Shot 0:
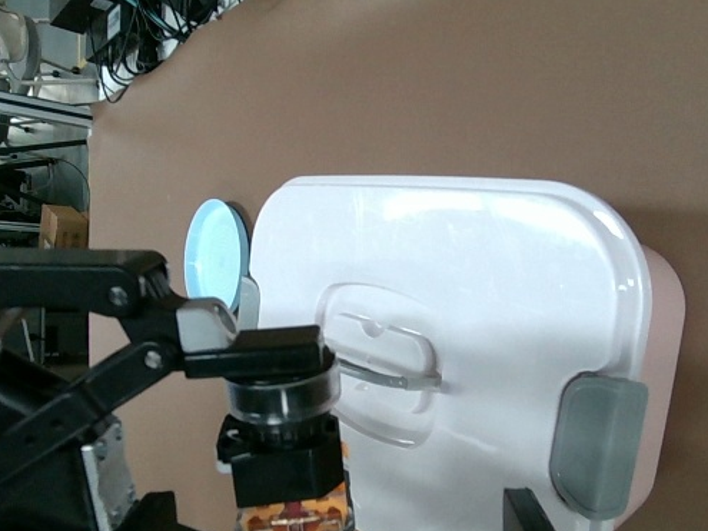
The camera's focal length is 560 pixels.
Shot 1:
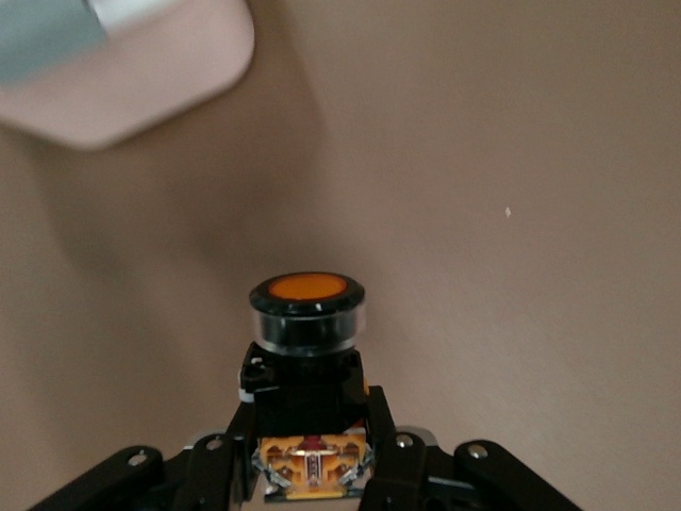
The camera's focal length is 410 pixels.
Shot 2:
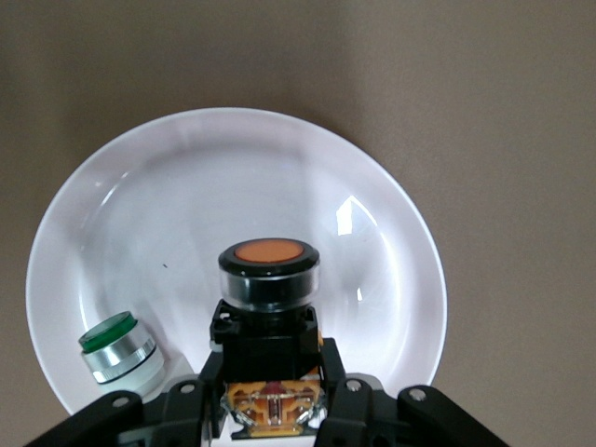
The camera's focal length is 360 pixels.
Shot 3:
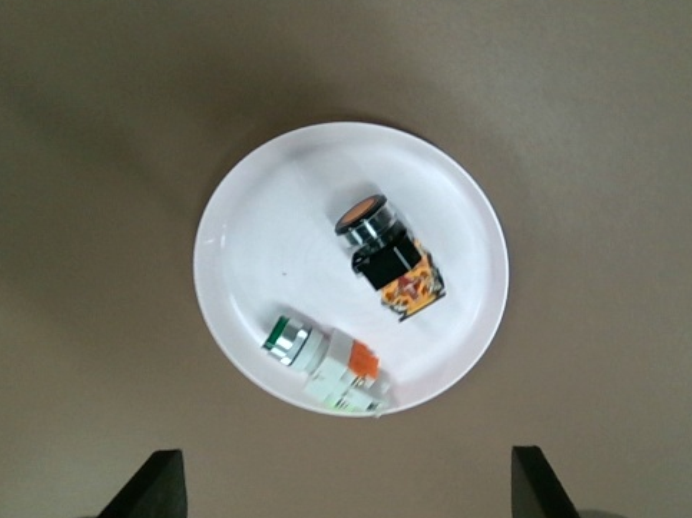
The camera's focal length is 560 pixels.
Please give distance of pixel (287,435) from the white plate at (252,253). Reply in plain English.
They're about 13.5cm apart.
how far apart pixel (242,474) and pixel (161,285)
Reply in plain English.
My estimate is 15.1cm.
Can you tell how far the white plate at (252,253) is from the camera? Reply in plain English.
Maybe 34.0cm.
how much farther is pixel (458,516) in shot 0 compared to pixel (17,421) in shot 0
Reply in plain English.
by 16.0cm
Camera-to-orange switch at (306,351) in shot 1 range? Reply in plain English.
11.2cm from the camera.
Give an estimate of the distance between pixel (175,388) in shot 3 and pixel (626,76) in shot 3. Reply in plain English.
About 33.9cm apart.
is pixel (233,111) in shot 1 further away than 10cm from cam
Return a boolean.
true
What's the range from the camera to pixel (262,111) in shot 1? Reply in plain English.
Depth: 34.7cm.
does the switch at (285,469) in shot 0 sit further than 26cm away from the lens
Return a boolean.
false
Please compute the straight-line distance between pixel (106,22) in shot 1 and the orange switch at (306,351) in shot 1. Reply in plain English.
20.3cm
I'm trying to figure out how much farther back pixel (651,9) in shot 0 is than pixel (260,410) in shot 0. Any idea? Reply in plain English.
Close to 23.5cm.
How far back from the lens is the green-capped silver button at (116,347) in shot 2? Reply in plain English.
The camera is 14.9cm from the green-capped silver button at (116,347) in shot 2.
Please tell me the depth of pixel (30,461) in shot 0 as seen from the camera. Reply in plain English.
It's about 14.1cm away.
